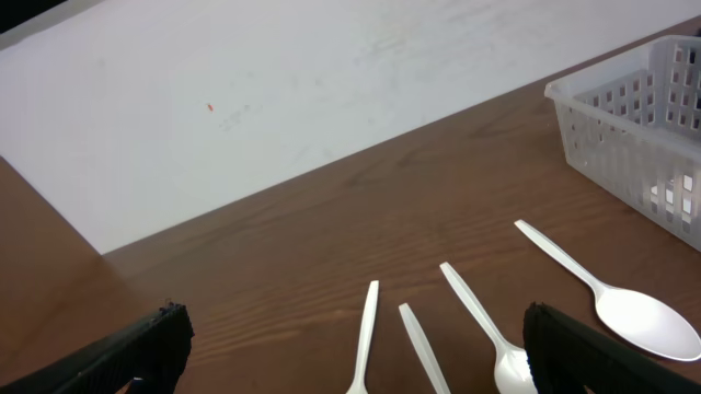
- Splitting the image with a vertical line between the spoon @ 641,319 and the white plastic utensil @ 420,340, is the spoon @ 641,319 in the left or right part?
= right
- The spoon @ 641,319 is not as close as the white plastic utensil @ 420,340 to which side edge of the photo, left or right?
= left
